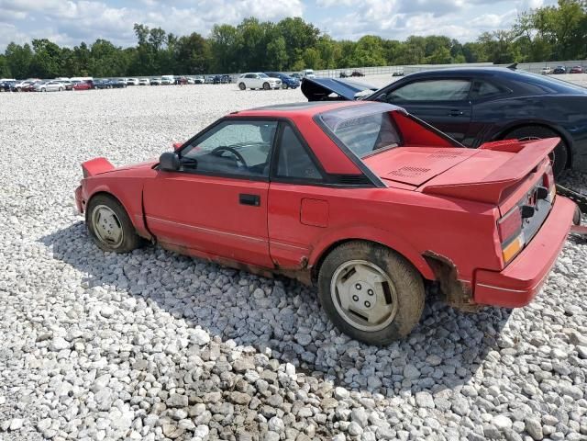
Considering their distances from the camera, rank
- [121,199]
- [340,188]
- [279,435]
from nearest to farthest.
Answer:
[279,435] < [340,188] < [121,199]

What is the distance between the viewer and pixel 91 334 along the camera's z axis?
323 centimetres

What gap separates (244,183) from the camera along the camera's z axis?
3.34 meters

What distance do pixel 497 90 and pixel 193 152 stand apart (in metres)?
4.13

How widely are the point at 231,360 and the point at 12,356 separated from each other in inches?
58.7

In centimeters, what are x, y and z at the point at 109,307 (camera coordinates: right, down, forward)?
(-147, 69, 361)

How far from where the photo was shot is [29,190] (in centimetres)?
726

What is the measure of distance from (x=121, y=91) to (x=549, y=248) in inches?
1723

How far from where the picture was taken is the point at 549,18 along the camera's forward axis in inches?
2805

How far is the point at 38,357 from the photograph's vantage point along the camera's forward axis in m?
3.02

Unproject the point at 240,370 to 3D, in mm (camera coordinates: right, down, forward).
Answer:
(-329, 936, 2820)

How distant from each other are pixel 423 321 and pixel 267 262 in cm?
119

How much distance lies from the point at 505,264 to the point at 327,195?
110cm

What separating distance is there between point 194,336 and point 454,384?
5.64 ft

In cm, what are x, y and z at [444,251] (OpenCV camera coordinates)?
(84, 17, 252)

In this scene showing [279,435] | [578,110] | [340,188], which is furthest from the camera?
[578,110]

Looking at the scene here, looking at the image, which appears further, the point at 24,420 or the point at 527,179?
the point at 527,179

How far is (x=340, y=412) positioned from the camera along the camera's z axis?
2.45 metres

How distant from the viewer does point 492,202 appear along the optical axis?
96.5 inches

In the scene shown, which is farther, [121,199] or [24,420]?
[121,199]

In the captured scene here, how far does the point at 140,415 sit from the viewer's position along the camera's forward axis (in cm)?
250

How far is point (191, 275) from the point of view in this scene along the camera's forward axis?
4.06 metres

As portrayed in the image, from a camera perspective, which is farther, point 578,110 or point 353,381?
point 578,110
